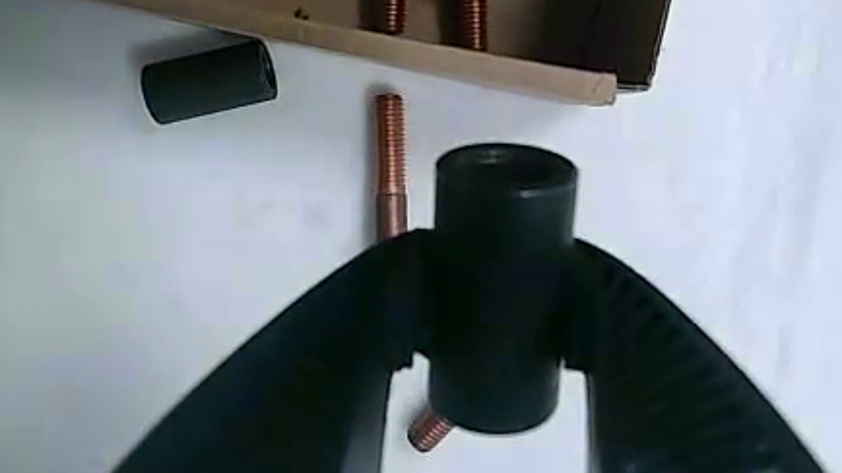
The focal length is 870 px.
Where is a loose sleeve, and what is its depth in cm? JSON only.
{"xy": [210, 80], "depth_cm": 24.3}
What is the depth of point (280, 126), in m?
0.259
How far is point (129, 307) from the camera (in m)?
0.257
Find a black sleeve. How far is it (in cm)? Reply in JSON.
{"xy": [501, 334], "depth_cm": 12.7}
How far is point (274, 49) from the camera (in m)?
0.258
